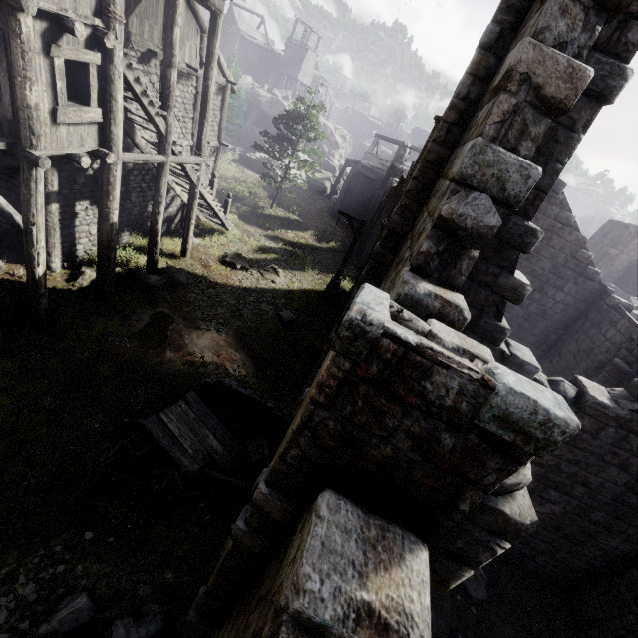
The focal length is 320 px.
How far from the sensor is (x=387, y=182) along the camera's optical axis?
26.3 meters

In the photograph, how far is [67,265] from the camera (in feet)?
39.4

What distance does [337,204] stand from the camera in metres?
31.1

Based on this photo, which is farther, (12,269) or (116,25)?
(12,269)

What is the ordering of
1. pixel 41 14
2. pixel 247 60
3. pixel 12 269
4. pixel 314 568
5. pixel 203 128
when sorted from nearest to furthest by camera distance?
pixel 314 568, pixel 41 14, pixel 12 269, pixel 203 128, pixel 247 60

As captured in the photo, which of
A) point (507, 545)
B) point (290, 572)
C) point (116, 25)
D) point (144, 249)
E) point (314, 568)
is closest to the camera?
point (314, 568)

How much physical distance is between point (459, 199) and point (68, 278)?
44.8 feet

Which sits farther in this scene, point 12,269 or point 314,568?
point 12,269

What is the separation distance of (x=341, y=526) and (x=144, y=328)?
37.3ft

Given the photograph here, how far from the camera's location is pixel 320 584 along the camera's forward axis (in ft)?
5.30

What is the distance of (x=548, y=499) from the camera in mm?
8367

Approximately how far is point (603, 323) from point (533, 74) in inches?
555

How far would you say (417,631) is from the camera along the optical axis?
1.62 meters

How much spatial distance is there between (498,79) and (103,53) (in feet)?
31.7

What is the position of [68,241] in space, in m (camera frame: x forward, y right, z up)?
(11.75, -9.23, 2.85)

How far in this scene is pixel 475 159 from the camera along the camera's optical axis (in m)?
3.28

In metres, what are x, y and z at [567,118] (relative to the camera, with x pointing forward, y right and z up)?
(5.16, 4.02, 3.25)

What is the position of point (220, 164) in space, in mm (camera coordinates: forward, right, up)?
(30188, -9292, 14575)

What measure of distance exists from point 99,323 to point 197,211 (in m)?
10.5

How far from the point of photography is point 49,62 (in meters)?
7.11

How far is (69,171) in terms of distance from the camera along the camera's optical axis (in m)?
10.7

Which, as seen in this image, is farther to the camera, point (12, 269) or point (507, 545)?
point (12, 269)

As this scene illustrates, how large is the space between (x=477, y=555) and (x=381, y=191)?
91.8 feet
